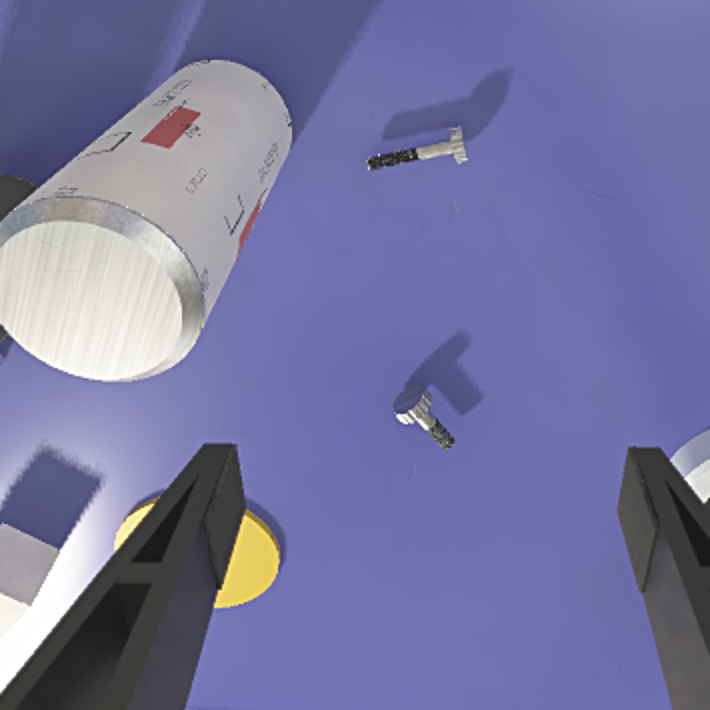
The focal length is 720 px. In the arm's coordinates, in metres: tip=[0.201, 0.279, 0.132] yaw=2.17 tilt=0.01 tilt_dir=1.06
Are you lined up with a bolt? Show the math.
Bolt: at (423, 153)
Where the gripper would land: (433, 134)
Error right in the picture ≈ -0.004 m
Error up in the picture ≈ -0.004 m
Picture right, in the arm's axes = (cos(yaw), sin(yaw)) = (cos(2.17), sin(2.17)) = (-0.564, 0.826)
Picture up, in the arm's axes = (-sin(yaw), cos(yaw)) = (-0.826, -0.564)
Move = error right · picture right + error up · picture up = -0.004 · (-0.564, 0.826) + (-0.004) · (-0.826, -0.564) = (0.006, -0.001) m
New position = tip + move = (0.201, 0.279) + (0.006, -0.001) = (0.207, 0.278) m
Distance to move = √(0.006² + (-0.001)²) = 0.006 m
Lined up (within 0.02 m)? 0.006 < 0.02, so yes
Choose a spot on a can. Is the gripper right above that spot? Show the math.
Can: at (141, 227)
Where the gripper would land: (433, 134)
Error right in the picture ≈ -0.067 m
Error up in the picture ≈ 0.024 m (measured parallel to the ground, though from here the point appears below the landing spot)
Picture right, in the arm's axes = (cos(yaw), sin(yaw)) = (cos(2.17), sin(2.17)) = (-0.564, 0.826)
Picture up, in the arm's axes = (-sin(yaw), cos(yaw)) = (-0.826, -0.564)
Move = error right · picture right + error up · picture up = -0.067 · (-0.564, 0.826) + 0.024 · (-0.826, -0.564) = (0.018, -0.069) m
New position = tip + move = (0.201, 0.279) + (0.018, -0.069) = (0.219, 0.210) m
Distance to move = √(0.018² + (-0.069)²) = 0.071 m
Lined up (within 0.02 m)? 0.071 ≥ 0.02, so no
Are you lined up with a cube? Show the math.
Cube: at (1, 581)
Where the gripper would land: (433, 134)
Error right in the picture ≈ -0.224 m
Error up in the picture ≈ -0.237 m
Picture right, in the arm's axes = (cos(yaw), sin(yaw)) = (cos(2.17), sin(2.17)) = (-0.564, 0.826)
Picture up, in the arm's axes = (-sin(yaw), cos(yaw)) = (-0.826, -0.564)
Move = error right · picture right + error up · picture up = -0.224 · (-0.564, 0.826) + (-0.237) · (-0.826, -0.564) = (0.322, -0.051) m
New position = tip + move = (0.201, 0.279) + (0.322, -0.051) = (0.523, 0.228) m
Distance to move = √(0.322² + (-0.051)²) = 0.326 m
Lined up (within 0.02 m)? 0.326 ≥ 0.02, so no
